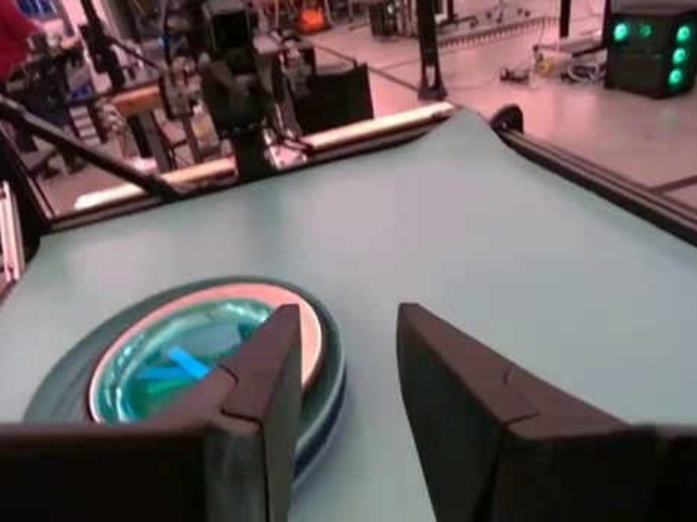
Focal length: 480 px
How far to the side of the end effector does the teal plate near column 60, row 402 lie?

200 millimeters to the left

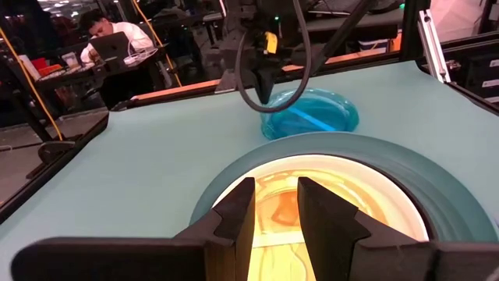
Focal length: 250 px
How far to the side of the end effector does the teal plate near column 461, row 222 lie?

166 millimeters to the right

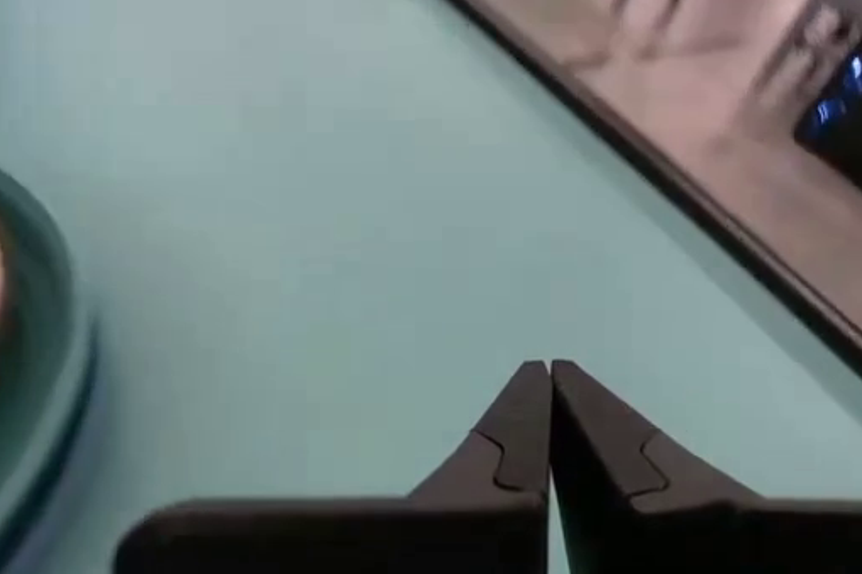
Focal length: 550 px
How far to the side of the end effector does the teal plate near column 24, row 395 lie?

150 millimeters to the left

